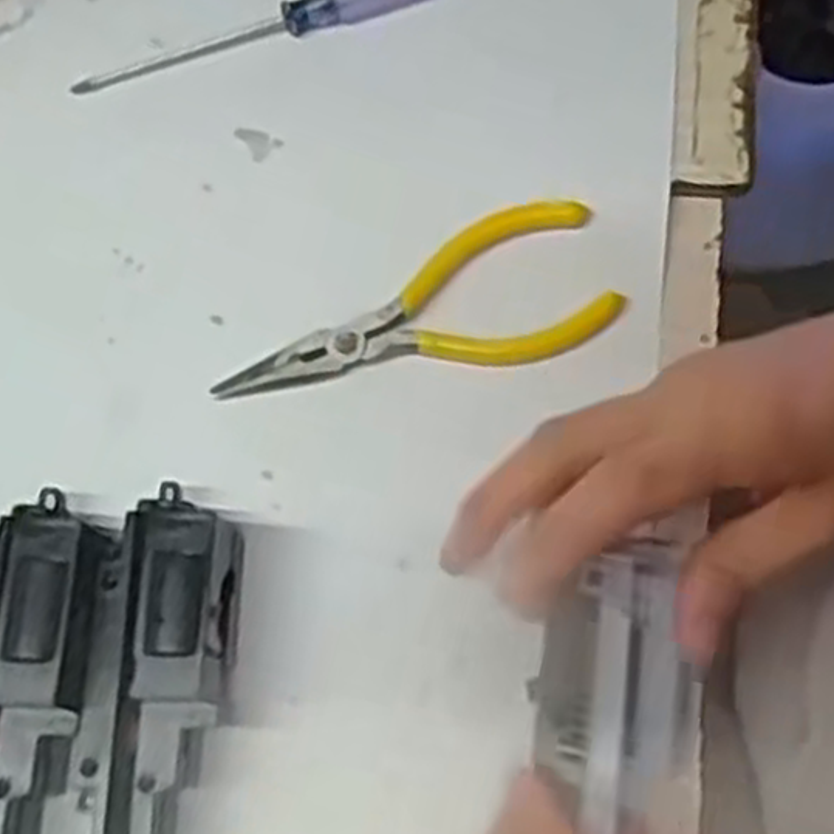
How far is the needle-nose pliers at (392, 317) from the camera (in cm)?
37.7
